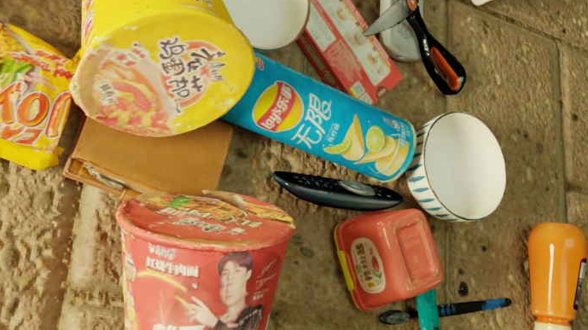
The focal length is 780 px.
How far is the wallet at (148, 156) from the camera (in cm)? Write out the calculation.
Edge pixels: (67, 159), (225, 162)
Physical size across the line of sight: about 13.7 cm
Size in pixels = sqrt((225 - 67)^2 + (162 - 159)^2) = 158 px
Depth = focal length * physical size / size in pixels = 780 * 13.7 / 158 = 67.6 cm
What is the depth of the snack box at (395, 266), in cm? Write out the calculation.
Edge pixels: (342, 271), (434, 241)
Physical size across the line of sight: about 9.4 cm
Size in pixels = sqrt((434 - 342)^2 + (271 - 241)^2) = 97 px
Depth = focal length * physical size / size in pixels = 780 * 9.4 / 97 = 75.6 cm
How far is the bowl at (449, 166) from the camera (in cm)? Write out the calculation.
Edge pixels: (456, 111), (456, 221)
Physical size across the line of sight: about 11.8 cm
Size in pixels = 221 - 111 = 110 px
Depth = focal length * physical size / size in pixels = 780 * 11.8 / 110 = 83.7 cm
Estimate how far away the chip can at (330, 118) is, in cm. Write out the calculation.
Edge pixels: (248, 89), (411, 163)
Physical size across the line of sight: about 17.0 cm
Size in pixels = sqrt((411 - 248)^2 + (163 - 89)^2) = 179 px
Depth = focal length * physical size / size in pixels = 780 * 17.0 / 179 = 74.1 cm
